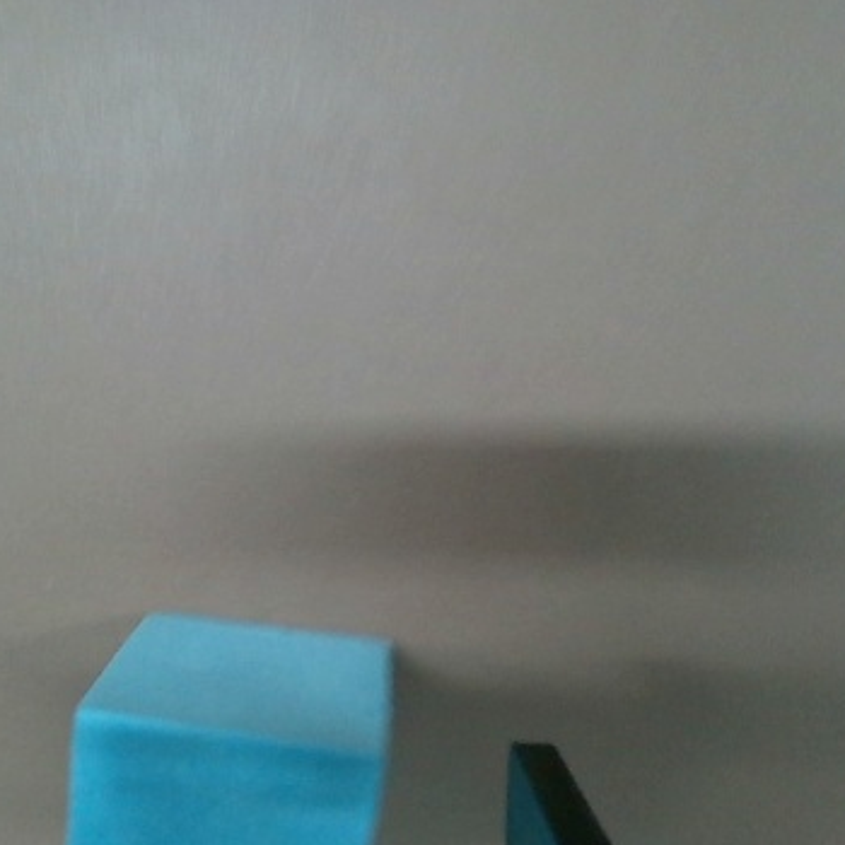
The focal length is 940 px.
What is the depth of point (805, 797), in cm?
22.8
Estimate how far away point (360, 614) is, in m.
0.237
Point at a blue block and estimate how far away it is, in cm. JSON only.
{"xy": [230, 739], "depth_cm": 18.3}
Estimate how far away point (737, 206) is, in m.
0.213
